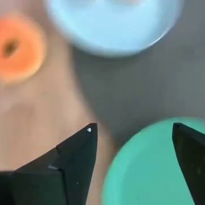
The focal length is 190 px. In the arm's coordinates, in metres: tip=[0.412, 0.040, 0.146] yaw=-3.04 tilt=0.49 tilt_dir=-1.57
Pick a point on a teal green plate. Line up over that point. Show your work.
Teal green plate: pixel (159, 165)
Going straight down, the gripper lands at: (123, 129)
Offset right in the image: about 0.050 m
Offset up in the image: about -0.050 m
Image right, in the arm's axes = (cos(yaw), sin(yaw)) = (cos(-3.04), sin(-3.04)) = (-0.995, -0.101)
Image up, in the arm's axes = (-sin(yaw), cos(yaw)) = (0.101, -0.995)
Move = offset right * image right + offset up * image up = 0.050 * (-0.995, -0.101) + (-0.050) * (0.101, -0.995) = (-0.055, 0.045) m
Goal = tip + move = (0.412, 0.040) + (-0.055, 0.045) = (0.357, 0.085) m
Distance to move = sqrt((-0.055)^2 + 0.045^2) = 0.071 m
Already lined up (within 0.02 m)? 0.071 >= 0.02, so no
